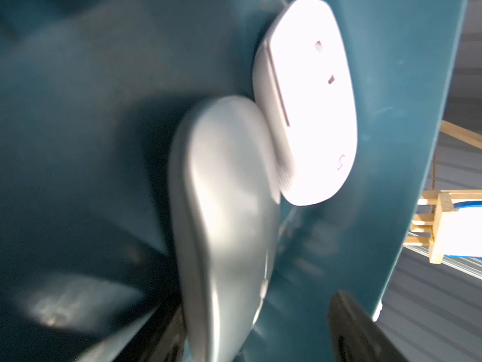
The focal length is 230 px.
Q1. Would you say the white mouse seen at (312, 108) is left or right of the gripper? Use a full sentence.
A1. The white mouse seen at (312, 108) lies to the gripper's right.

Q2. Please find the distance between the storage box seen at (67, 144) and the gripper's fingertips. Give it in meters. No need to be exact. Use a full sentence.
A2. The gap between the jaw tips and the storage box seen at (67, 144) is about 0.08 meters.

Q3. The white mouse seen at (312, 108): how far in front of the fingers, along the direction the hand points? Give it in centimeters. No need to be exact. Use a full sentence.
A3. To be level with the white mouse seen at (312, 108), the gripper must still advance 4 centimeters.

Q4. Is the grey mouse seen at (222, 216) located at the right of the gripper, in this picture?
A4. No.

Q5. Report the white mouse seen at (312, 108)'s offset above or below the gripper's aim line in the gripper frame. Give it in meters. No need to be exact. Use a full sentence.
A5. In gripper coordinates, the vertical correction needed to align with the white mouse seen at (312, 108) is 0.07 meters up.

